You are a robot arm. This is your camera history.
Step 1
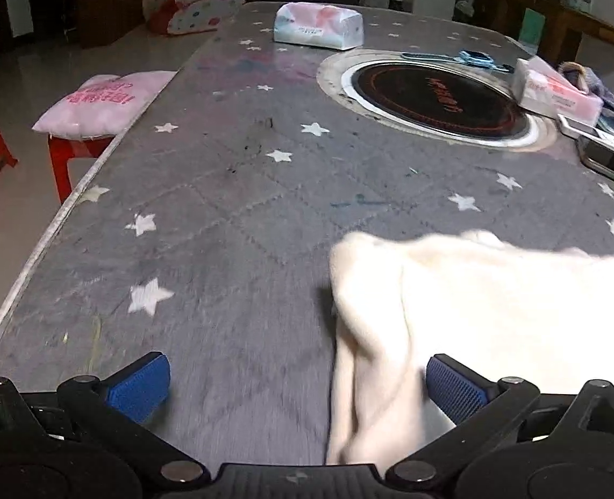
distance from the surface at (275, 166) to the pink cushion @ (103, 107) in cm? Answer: 64.9 cm.
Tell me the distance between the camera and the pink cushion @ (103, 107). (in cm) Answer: 75.0 cm.
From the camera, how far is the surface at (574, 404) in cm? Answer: 7.6 cm.
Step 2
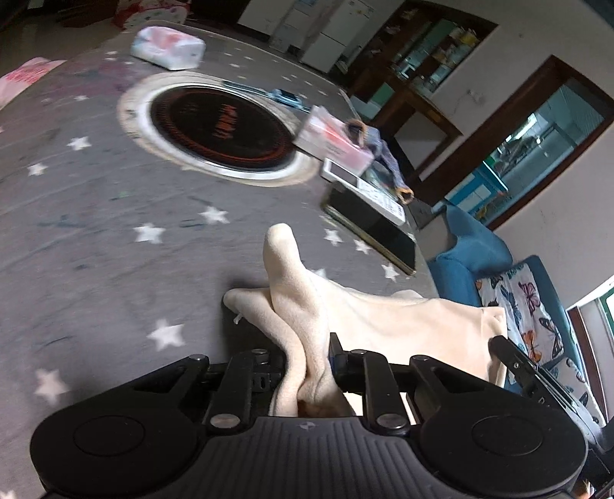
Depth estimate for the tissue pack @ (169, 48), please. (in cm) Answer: 34.0 cm.
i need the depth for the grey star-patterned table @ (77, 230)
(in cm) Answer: 17.3 cm.
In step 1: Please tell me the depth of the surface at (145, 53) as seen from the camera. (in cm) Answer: 258.5 cm.
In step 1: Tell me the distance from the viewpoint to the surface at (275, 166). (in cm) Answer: 31.4 cm.
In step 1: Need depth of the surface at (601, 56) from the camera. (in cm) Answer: 205.9 cm.
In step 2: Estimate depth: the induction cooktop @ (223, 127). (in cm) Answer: 36.0 cm.
